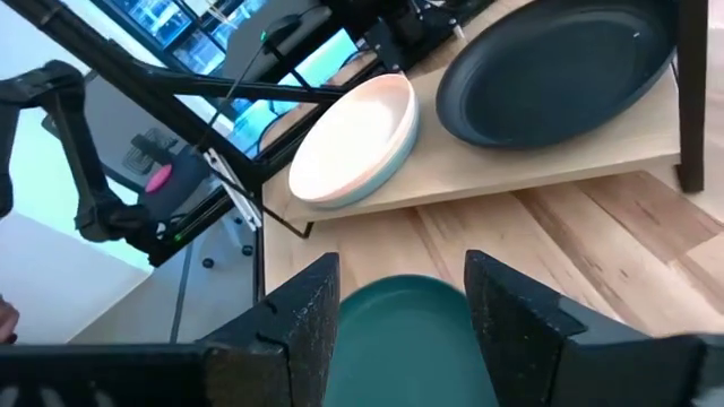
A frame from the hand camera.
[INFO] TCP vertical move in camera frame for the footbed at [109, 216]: not in this picture
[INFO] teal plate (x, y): [395, 328]
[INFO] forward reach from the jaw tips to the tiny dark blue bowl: can't see any tiny dark blue bowl
